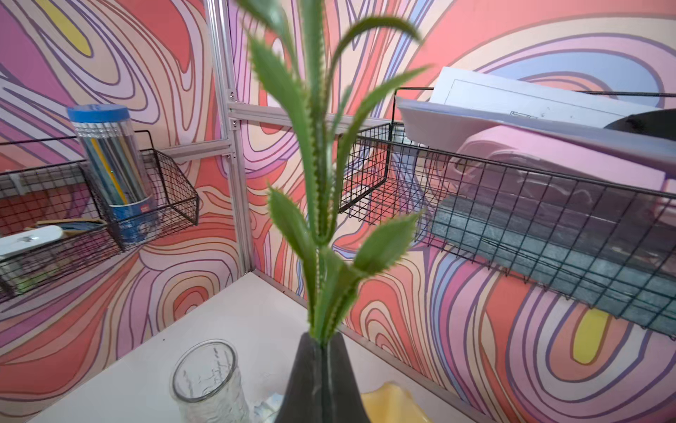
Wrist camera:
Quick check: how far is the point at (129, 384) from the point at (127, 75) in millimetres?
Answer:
~552 mm
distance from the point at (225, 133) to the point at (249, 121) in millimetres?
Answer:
~73 mm
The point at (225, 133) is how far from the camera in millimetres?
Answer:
~612 mm
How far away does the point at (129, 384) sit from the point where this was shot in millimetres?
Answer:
~463 mm
